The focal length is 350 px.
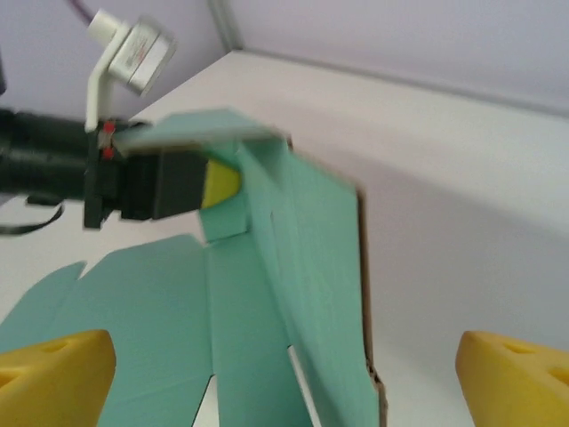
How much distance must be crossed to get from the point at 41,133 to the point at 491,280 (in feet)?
1.17

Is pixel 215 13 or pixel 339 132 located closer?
pixel 339 132

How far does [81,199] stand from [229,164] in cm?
10.7

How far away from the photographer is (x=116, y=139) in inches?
8.29

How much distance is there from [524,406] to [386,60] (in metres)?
0.57

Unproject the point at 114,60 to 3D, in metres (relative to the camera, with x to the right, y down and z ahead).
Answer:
(-0.106, -0.094, 0.212)

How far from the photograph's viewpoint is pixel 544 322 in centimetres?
26.1

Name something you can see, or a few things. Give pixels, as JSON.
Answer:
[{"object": "standing panel", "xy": [302, 267]}]

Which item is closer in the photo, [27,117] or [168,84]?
[27,117]

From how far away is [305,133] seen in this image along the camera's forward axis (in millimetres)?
490

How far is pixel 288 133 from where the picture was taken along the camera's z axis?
499 millimetres

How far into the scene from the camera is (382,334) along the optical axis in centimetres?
28.6

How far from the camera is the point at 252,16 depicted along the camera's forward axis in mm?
704

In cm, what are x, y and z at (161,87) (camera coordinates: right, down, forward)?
(-25.7, -25.9, 71.3)

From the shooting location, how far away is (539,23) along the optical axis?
397 millimetres

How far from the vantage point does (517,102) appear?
0.44m

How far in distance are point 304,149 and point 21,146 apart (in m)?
0.32

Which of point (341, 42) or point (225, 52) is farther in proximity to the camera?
point (225, 52)
